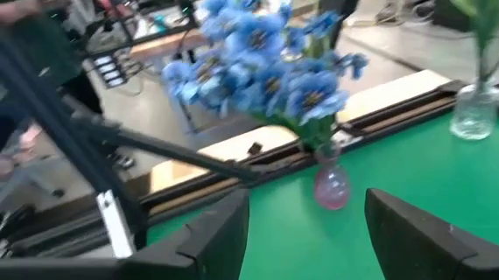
Q: Please tell me the depth of the pink vase as seen from the camera.
[A] 33.6 inches
[B] 8.6 inches
[C] 4.3 inches
[D] 17.0 inches
A: D
Q: quick check: the pink vase left or right of the tool tip
[A] left
[B] right
A: B
